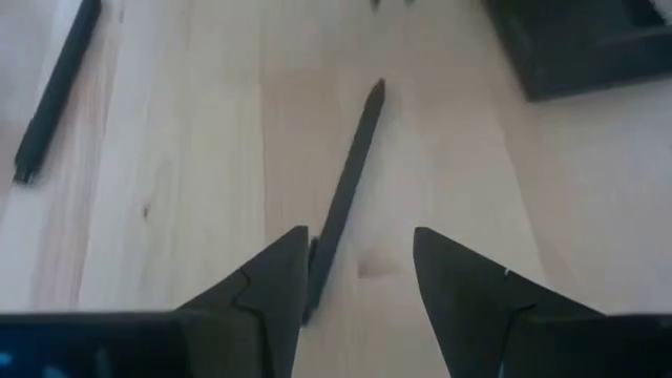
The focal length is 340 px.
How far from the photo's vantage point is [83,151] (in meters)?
0.201

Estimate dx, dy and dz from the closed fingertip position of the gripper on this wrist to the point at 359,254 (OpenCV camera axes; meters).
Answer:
(0.002, 0.015, 0.065)

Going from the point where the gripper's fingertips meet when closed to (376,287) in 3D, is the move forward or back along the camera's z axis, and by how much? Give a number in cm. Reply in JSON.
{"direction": "forward", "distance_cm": 5.9}

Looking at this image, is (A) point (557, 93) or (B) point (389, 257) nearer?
(B) point (389, 257)

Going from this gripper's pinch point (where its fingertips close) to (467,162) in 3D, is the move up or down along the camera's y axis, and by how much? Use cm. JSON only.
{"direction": "up", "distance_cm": 3.4}

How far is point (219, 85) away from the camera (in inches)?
8.48

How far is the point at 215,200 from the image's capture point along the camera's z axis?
187 mm

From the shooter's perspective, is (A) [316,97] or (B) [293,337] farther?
(A) [316,97]

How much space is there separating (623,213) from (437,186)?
0.098m

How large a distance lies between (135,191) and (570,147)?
24.7 cm

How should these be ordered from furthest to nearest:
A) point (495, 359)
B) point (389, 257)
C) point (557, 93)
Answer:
point (557, 93) > point (389, 257) > point (495, 359)

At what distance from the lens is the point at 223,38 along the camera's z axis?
0.753 ft

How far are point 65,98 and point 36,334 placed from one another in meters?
0.239

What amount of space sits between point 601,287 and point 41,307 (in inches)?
10.87

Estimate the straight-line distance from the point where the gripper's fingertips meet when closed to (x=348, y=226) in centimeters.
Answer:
7.1

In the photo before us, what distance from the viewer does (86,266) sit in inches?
6.92

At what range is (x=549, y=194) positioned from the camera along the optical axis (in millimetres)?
184

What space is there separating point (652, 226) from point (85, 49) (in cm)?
35.6

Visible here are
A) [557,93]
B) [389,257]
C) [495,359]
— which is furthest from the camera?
[557,93]

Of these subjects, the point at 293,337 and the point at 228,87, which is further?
the point at 228,87

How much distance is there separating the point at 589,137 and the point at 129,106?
27.6cm

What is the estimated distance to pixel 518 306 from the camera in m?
0.060

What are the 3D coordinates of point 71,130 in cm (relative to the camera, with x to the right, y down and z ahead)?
(-16.0, -3.6, 20.7)

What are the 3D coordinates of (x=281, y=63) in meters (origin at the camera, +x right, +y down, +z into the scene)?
(-0.034, -0.081, 0.221)

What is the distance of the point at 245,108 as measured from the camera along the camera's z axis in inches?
8.21

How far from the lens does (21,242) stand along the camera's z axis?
0.182 m

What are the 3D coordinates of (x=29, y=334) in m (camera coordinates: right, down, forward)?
(-0.031, 0.015, 0.034)
